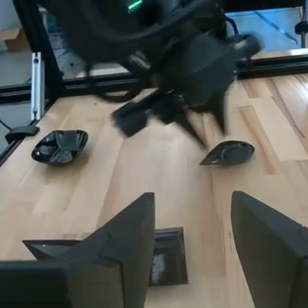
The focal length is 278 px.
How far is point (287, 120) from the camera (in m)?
0.46
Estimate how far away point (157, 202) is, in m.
0.34
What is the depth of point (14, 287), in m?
0.04
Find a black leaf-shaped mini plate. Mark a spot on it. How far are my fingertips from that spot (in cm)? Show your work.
Where the fingertips would meet: pixel (196, 203), depth: about 10.9 cm
Black leaf-shaped mini plate: pixel (227, 154), depth: about 37.9 cm
Forward = object depth - fingertip depth = 37.9 - 10.9 = 27.0 cm
Right of the fingertips: about 6.9 cm
Down from the fingertips: about -2.0 cm
Straight-line distance = sqrt(forward^2 + right^2 + down^2) = sqrt(27.0^2 + 6.9^2 + (-2.0)^2) = 27.9 cm
